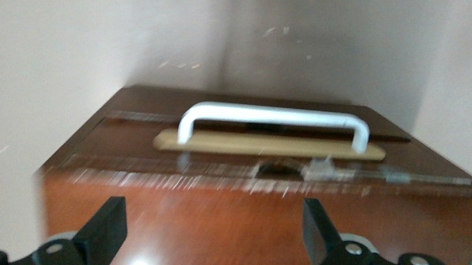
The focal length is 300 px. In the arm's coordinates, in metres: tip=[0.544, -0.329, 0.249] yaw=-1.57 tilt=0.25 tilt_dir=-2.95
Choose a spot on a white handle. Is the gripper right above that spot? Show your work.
White handle: pixel (202, 110)
Spot straight below the gripper: (212, 132)
Offset right in the image ≈ -0.007 m
Offset up in the image ≈ 0.022 m
Image right, in the arm's axes = (cos(yaw), sin(yaw)) = (cos(-1.57), sin(-1.57)) = (0.001, -1.000)
Image up, in the arm's axes = (-sin(yaw), cos(yaw)) = (1.000, 0.001)
Move = offset right × image right + offset up × image up = -0.007 × (0.001, -1.000) + 0.022 × (1.000, 0.001) = (0.022, 0.007) m
Target = tip + move = (0.544, -0.329) + (0.022, 0.007) = (0.566, -0.322) m
Distance to move = √(0.022² + 0.007²) = 0.023 m
Lined up (within 0.02 m)? 0.023 ≥ 0.02, so no
